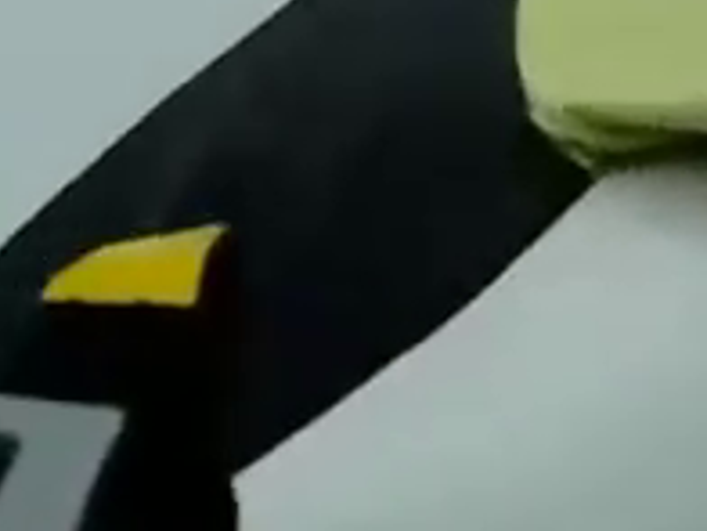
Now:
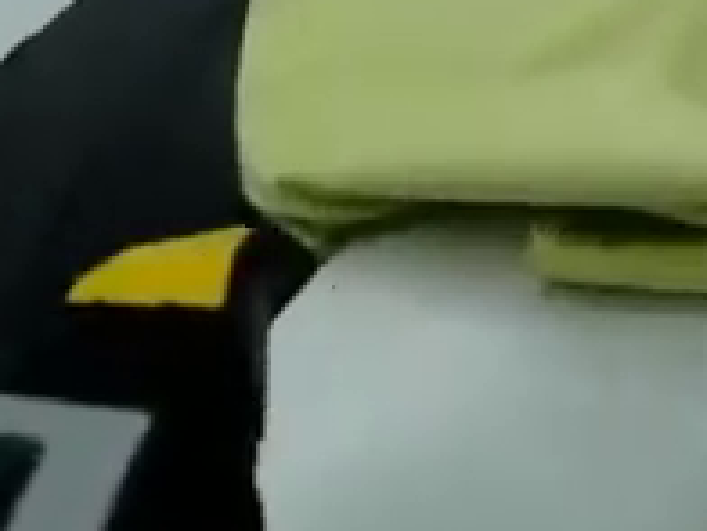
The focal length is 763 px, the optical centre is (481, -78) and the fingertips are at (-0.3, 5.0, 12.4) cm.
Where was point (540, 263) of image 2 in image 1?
out of view
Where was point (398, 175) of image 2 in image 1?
[666, 111]
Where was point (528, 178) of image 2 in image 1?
out of view
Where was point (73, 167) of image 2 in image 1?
[371, 91]
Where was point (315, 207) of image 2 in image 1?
[594, 134]
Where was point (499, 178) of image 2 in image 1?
out of view
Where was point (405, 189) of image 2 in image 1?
[674, 122]
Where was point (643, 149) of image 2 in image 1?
out of view
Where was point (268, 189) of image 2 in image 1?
[555, 116]
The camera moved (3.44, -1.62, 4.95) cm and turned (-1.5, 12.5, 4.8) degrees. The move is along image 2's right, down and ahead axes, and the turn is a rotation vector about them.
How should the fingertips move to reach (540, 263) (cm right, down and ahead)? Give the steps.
Match in image 1: out of view, so can't triangulate
Depth ≈ 18.1 cm
Right of the camera ≈ 1.5 cm
Down from the camera ≈ 8.7 cm
From the fingertips = (right, down, depth) - fingertips = (1.5, 8.7, 18.1) - (-0.3, 5.0, 12.4) = (1.8, 3.7, 5.7) cm
Is that point where the fingertips would close? no
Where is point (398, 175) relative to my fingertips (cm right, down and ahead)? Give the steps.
Match in image 1: (666, 111)
Lens distortion: too large to triangulate
Depth ≈ 18.8 cm
Right of the camera ≈ -2.1 cm
Down from the camera ≈ 6.5 cm
From the fingertips = (right, down, depth) - fingertips = (-2.1, 6.5, 18.8) - (-0.3, 5.0, 12.4) = (-1.8, 1.5, 6.4) cm
Is that point where the fingertips would close? no
